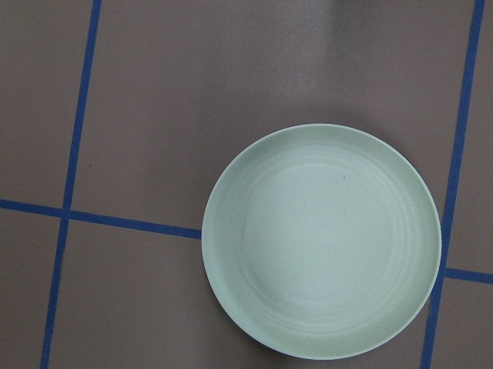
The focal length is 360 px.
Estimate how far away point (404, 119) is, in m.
0.369
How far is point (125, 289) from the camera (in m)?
0.395
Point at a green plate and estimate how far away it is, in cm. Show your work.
Position in the image: (320, 230)
Endpoints: (202, 241), (440, 241)
Span in pixels = 440 − 202 = 238 px
True span ≈ 23.3 cm
Depth = focal length × true span / span in pixels = 360 × 23.3 / 238 = 35.2 cm
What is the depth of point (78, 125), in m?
0.400
